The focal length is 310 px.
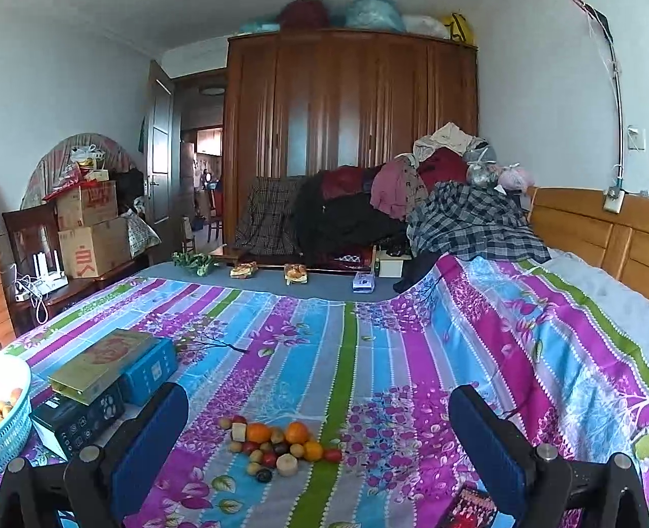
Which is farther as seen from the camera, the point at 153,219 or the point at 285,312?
the point at 153,219

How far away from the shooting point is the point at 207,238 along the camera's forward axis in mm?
4567

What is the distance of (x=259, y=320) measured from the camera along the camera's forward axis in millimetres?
975

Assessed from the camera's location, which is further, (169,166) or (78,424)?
(169,166)

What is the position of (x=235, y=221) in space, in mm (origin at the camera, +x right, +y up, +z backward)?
(-689, 339, -2355)

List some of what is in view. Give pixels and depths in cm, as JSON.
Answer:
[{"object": "striped bed cover", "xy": [347, 345], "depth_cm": 85.8}, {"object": "oranges", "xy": [259, 432], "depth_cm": 46.5}, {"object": "boxes", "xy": [108, 381], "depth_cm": 45.3}]

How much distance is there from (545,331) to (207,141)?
5852mm

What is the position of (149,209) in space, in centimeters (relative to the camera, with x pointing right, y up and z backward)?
(-143.0, 48.1, -225.3)

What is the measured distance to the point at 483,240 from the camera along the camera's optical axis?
1.020 m

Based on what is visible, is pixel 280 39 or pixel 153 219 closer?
pixel 280 39

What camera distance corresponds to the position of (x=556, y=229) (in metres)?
1.066

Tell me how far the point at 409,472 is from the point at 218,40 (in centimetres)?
348.1

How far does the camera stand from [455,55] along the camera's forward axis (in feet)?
6.237

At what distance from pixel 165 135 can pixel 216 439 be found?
282.0 cm

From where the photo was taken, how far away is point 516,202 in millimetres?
1304

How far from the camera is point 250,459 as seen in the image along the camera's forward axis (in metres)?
0.436

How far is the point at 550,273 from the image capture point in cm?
70.0

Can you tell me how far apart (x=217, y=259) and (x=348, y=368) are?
3.615 ft
